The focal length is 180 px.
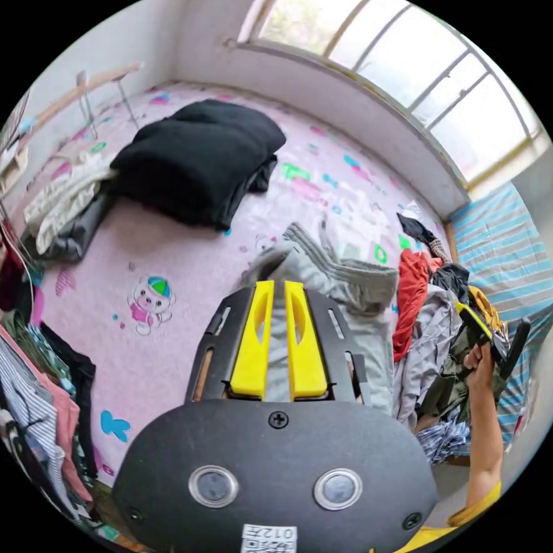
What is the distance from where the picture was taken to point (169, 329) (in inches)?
14.03

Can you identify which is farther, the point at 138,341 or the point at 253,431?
the point at 138,341

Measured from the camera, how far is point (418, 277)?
0.627 m

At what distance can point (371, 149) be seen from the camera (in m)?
1.232

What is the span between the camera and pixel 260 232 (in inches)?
20.90

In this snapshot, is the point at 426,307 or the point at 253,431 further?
the point at 426,307

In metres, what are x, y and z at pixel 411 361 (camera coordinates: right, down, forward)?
(0.522, 0.314, 0.512)

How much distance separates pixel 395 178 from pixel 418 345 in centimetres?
140.8

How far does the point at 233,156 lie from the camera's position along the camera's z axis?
15.76 inches

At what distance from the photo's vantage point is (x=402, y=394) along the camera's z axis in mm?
486

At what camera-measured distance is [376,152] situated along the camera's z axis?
4.036 ft

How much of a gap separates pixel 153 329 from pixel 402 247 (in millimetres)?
1129

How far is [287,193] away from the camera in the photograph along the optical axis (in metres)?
0.632

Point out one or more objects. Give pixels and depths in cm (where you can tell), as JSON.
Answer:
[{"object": "gray pants", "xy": [346, 282]}, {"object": "pink play mat", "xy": [177, 256], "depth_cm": 42.2}]

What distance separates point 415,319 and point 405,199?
3.514 feet

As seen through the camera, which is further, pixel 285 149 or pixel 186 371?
pixel 285 149

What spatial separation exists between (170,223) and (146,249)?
0.100 meters

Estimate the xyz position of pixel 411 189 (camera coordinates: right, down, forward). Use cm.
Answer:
(129.2, -85.7, 129.8)
